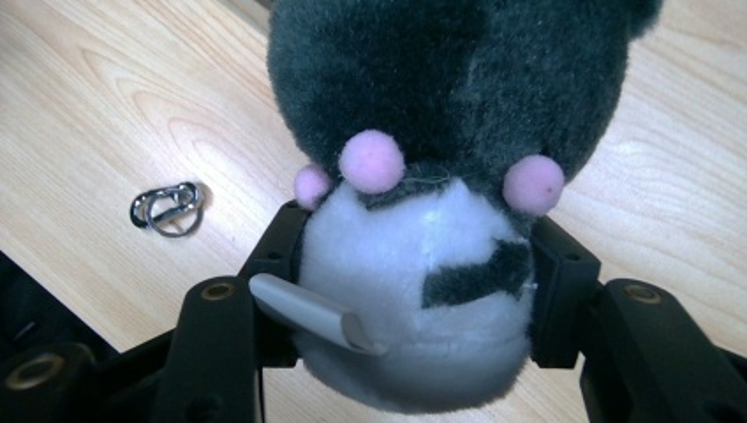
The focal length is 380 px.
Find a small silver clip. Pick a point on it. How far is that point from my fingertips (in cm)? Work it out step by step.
Where the fingertips would meet: at (403, 233), depth ≈ 11.2 cm
Small silver clip: at (185, 194), depth ≈ 22.9 cm
Ahead = object depth − fingertip depth = 22.9 − 11.2 = 11.7 cm
Right of the fingertips ≈ -12.1 cm
Down from the fingertips ≈ -1.6 cm
Distance = √(ahead² + right² + down²) = √(11.7² + (-12.1)² + (-1.6)²) = 16.9 cm
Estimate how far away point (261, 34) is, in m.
0.232
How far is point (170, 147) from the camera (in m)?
0.239
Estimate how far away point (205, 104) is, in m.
0.236
